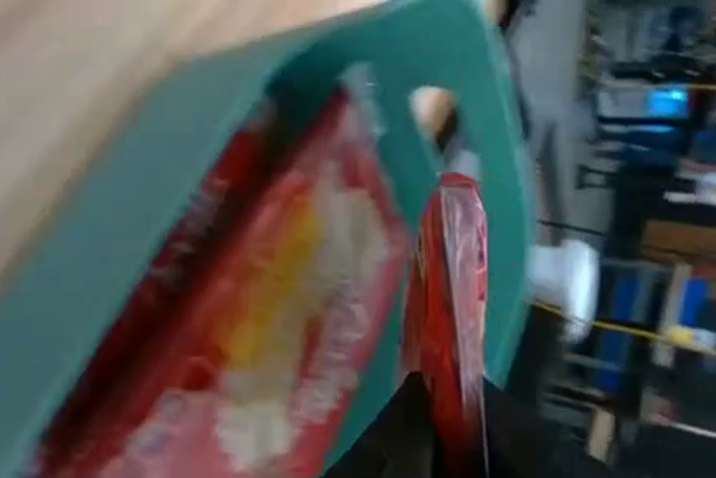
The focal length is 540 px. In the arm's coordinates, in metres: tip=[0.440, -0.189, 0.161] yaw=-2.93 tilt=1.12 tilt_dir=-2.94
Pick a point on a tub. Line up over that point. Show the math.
Tub: at (123, 215)
Where the gripper would land: (25, 284)
Offset right in the image ~ 0.010 m
Offset up in the image ~ 0.023 m
Image right, in the arm's axes = (cos(yaw), sin(yaw)) = (cos(-2.93), sin(-2.93)) = (-0.978, -0.210)
Image up, in the arm's axes = (-sin(yaw), cos(yaw)) = (0.210, -0.978)
Move = offset right * image right + offset up * image up = 0.010 * (-0.978, -0.210) + 0.023 * (0.210, -0.978) = (-0.005, -0.025) m
New position = tip + move = (0.440, -0.189) + (-0.005, -0.025) = (0.435, -0.214) m
Length of the move = sqrt((-0.005)**2 + (-0.025)**2) = 0.025 m
Lined up before the move (within 0.02 m)? 0.025 >= 0.02, so no
